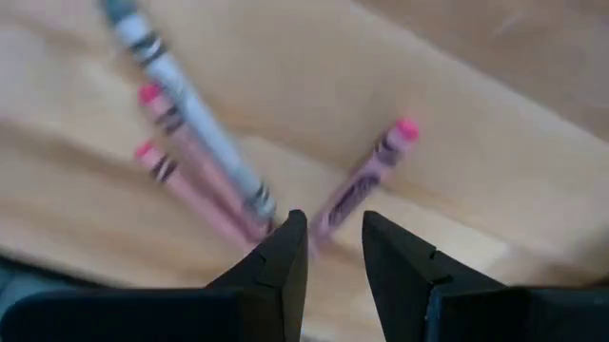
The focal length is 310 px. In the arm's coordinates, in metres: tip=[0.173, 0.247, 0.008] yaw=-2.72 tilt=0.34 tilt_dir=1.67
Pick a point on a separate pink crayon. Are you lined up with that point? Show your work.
Separate pink crayon: at (366, 176)
Going straight down, the gripper lands at: (341, 192)
Gap right in the image ≈ 0.009 m
Gap up in the image ≈ 0.009 m
Image right, in the arm's axes = (cos(yaw), sin(yaw)) = (cos(-2.72), sin(-2.72)) = (-0.912, -0.409)
Image up, in the arm's axes = (-sin(yaw), cos(yaw)) = (0.409, -0.912)
Move = gap right · image right + gap up · image up = 0.009 · (-0.912, -0.409) + 0.009 · (0.409, -0.912) = (-0.005, -0.012) m
Goal = tip + move = (0.173, 0.247) + (-0.005, -0.012) = (0.168, 0.235) m
Length of the move = √((-0.005)² + (-0.012)²) = 0.013 m
Lined up (within 0.02 m)? 0.013 < 0.02, so yes
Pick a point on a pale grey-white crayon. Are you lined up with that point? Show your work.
Pale grey-white crayon: at (191, 124)
Going straight down, the gripper lands at: (341, 192)
Gap right in the image ≈ -0.051 m
Gap up in the image ≈ 0.031 m
Image right, in the arm's axes = (cos(yaw), sin(yaw)) = (cos(-2.72), sin(-2.72)) = (-0.912, -0.409)
Image up, in the arm's axes = (-sin(yaw), cos(yaw)) = (0.409, -0.912)
Move = gap right · image right + gap up · image up = -0.051 · (-0.912, -0.409) + 0.031 · (0.409, -0.912) = (0.059, -0.007) m
Goal = tip + move = (0.173, 0.247) + (0.059, -0.007) = (0.232, 0.240) m
Length of the move = √(0.059² + (-0.007)²) = 0.059 m
Lined up (within 0.02 m)? 0.059 ≥ 0.02, so no
